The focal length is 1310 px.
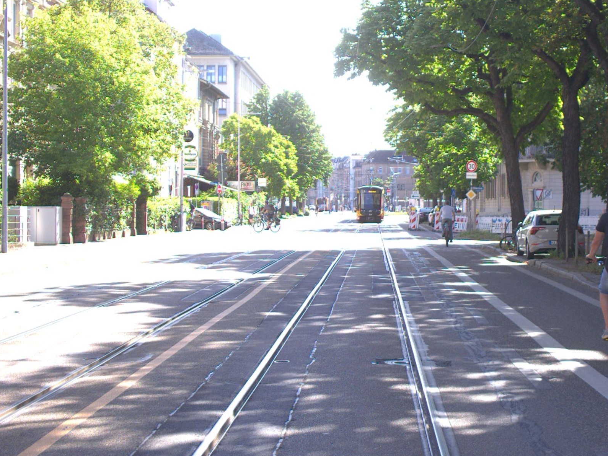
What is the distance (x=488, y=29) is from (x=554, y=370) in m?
24.6

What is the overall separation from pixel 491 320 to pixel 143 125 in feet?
112

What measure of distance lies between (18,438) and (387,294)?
46.9 feet

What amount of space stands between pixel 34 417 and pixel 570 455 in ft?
12.9

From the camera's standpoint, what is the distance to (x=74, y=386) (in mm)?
11258

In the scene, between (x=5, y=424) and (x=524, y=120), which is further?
(x=524, y=120)

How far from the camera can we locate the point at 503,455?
8.24 metres

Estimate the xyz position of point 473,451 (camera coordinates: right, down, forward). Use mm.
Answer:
(1074, 1411, 8318)

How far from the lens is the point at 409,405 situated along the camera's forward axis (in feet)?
33.3

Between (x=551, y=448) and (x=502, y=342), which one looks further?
(x=502, y=342)

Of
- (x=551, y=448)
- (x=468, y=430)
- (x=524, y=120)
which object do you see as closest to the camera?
(x=551, y=448)

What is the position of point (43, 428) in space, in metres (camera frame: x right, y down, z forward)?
(-1.79, 1.37, 9.06)

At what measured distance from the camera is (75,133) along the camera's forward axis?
4850 cm

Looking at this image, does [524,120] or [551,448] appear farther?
[524,120]

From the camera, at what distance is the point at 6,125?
5745cm

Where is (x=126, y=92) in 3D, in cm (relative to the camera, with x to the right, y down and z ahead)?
(-680, -518, 5030)

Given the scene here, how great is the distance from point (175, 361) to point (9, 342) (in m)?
2.75

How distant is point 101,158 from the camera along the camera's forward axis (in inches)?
1904

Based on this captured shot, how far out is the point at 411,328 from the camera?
1665 cm

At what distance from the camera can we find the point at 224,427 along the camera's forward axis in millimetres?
9267

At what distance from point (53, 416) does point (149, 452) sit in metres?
1.58

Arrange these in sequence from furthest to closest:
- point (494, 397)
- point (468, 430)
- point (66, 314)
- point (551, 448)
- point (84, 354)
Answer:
point (66, 314)
point (84, 354)
point (494, 397)
point (468, 430)
point (551, 448)

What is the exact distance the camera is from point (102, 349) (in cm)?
1407
